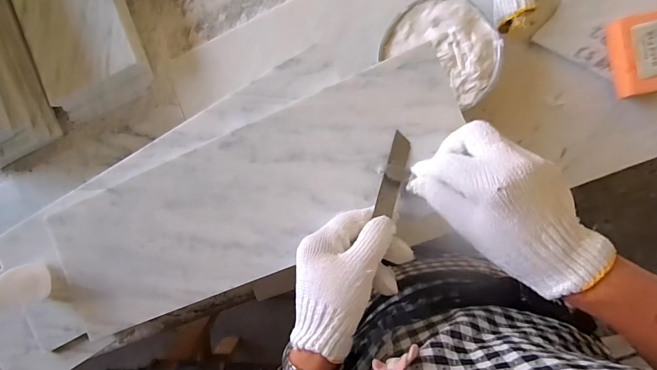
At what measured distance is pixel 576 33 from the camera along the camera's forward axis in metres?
0.507

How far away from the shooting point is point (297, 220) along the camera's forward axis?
1.224ft

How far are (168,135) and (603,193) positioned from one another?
4.435ft

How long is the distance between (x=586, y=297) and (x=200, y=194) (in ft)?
1.103

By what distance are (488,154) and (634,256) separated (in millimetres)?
1308

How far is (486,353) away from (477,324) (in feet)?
0.154

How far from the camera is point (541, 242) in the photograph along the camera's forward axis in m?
0.275

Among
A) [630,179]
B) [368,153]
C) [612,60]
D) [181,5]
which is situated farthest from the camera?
[630,179]

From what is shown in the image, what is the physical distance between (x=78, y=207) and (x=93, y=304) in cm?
11.2

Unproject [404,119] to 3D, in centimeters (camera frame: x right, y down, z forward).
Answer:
(7.1, -6.2, 36.1)

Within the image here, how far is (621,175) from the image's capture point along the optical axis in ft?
4.158

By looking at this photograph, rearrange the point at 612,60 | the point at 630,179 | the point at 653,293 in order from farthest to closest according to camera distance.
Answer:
the point at 630,179 → the point at 612,60 → the point at 653,293

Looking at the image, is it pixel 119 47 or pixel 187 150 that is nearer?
pixel 187 150

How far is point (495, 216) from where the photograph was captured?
0.279 m

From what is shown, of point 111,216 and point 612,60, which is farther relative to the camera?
point 612,60

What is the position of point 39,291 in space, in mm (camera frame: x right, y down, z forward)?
(-337, 124, 404)

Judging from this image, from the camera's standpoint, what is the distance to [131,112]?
0.558 m

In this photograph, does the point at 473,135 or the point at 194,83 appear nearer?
the point at 473,135

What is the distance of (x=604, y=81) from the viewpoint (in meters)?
0.506

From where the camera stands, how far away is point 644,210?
4.185 ft

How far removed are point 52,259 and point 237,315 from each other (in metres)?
1.044

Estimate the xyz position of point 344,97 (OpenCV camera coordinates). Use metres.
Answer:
(0.014, -0.085, 0.366)

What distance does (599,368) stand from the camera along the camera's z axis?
22.7 cm
